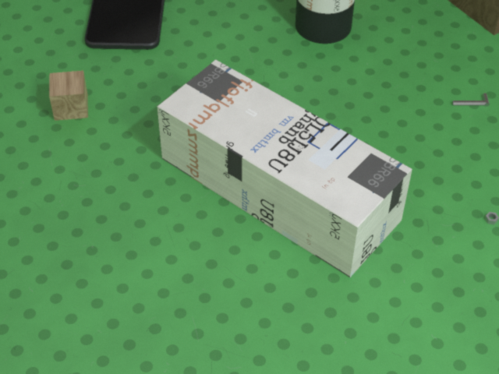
**At what distance from the camera does the block at pixel (69, 95) appear (inches)? Answer in a sentence.**
It's about 34 inches away.

**At what distance from the camera does the hex key at pixel (473, 102) appear (inches)? Tell me briefly.**
Maybe 36 inches.

**Which object has the greater depth, the spot at (186, 29) or the box at pixel (284, 165)? Answer in a sentence.**
The spot at (186, 29) is further.

**Let me know the depth of the spot at (82, 365). Answer in inches. Answer in a sentence.**
The depth is 28 inches.

**Please report the distance between the lens and the spot at (270, 216). Answer in inches. Tell me briefly.**
Maybe 31 inches.

